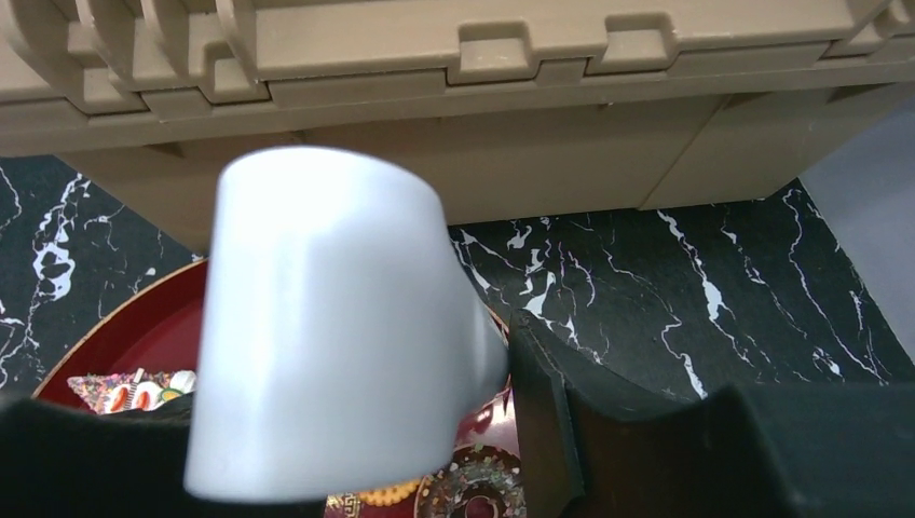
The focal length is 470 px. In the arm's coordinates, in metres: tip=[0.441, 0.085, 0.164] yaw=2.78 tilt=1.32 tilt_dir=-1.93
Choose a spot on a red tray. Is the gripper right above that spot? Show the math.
Red tray: pixel (144, 337)
Where the gripper would land: (433, 319)
Offset right in the image ≈ -0.181 m
Offset up in the image ≈ 0.034 m (measured parallel to the ground, though from here the point appears below the landing spot)
Image right, in the arm's axes = (cos(yaw), sin(yaw)) = (cos(2.78), sin(2.78)) = (-0.935, 0.354)
Image up, in the arm's axes = (-sin(yaw), cos(yaw)) = (-0.354, -0.935)
Move = offset right * image right + offset up * image up = -0.181 * (-0.935, 0.354) + 0.034 * (-0.354, -0.935) = (0.157, -0.096) m
Target = tip + move = (0.441, 0.085) + (0.157, -0.096) = (0.598, -0.011) m
Distance to move = sqrt(0.157^2 + (-0.096)^2) = 0.184 m
Lined up (within 0.02 m)? 0.184 >= 0.02, so no
